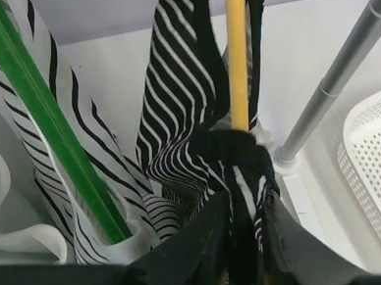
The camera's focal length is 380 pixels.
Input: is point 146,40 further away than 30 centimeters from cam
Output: yep
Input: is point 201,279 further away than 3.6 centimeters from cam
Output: yep
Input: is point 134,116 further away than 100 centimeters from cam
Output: nope
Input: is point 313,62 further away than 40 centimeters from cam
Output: yep
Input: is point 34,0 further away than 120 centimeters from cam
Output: nope
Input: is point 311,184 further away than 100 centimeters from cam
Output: nope
